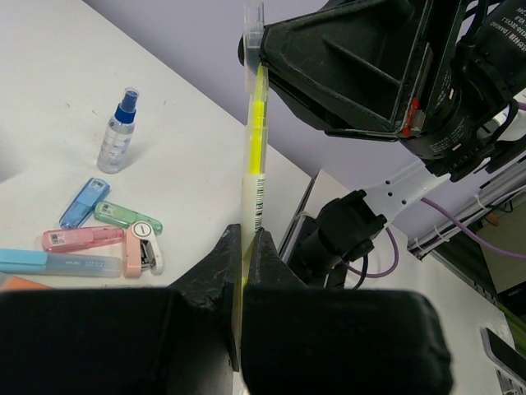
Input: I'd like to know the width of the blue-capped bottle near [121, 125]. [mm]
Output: 30 mm.
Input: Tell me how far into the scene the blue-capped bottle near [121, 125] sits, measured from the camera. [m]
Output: 0.400 m.
